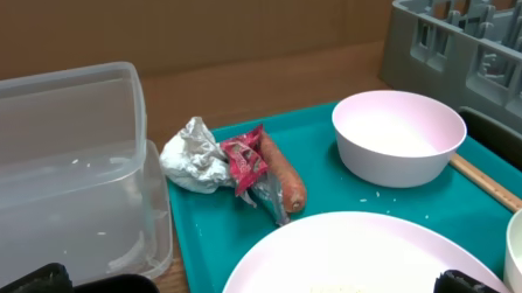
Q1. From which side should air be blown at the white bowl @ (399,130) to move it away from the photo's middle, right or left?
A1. left

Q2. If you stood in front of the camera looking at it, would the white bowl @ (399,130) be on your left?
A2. yes

